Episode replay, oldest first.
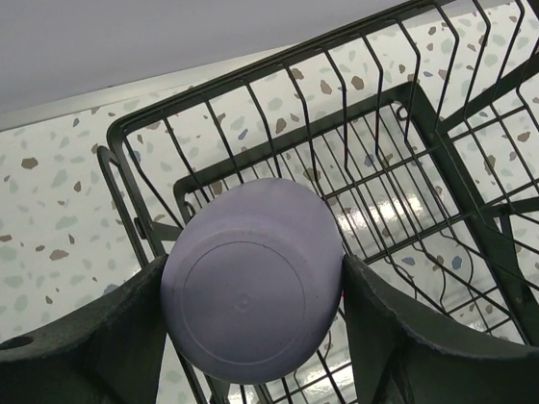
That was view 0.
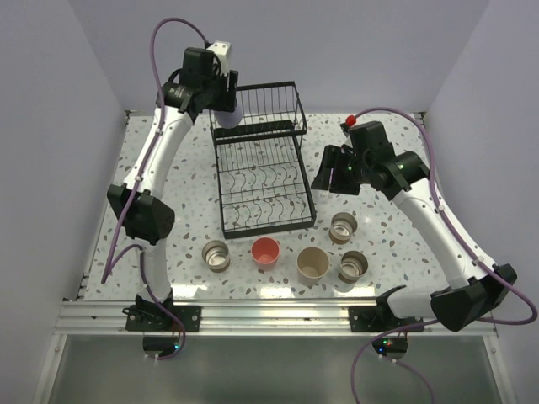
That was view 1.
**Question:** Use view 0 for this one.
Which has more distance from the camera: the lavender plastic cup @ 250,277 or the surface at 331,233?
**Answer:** the surface at 331,233

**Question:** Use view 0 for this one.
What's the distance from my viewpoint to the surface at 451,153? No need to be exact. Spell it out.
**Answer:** thirty-nine centimetres

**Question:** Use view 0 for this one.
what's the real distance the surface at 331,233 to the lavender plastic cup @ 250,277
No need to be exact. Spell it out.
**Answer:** four centimetres

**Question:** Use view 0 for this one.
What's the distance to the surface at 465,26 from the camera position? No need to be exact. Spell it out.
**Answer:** forty-seven centimetres

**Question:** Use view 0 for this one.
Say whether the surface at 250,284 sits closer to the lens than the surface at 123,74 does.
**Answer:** yes

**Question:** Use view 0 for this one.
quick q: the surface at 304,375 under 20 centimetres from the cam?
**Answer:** no

